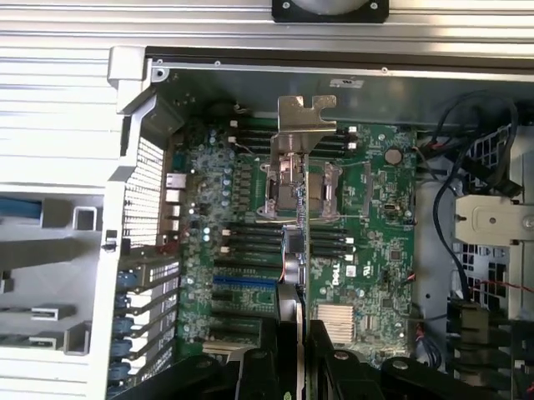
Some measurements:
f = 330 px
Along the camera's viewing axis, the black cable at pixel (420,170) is 0.407 m out.
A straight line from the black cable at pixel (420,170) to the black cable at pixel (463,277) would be 0.135 m long.
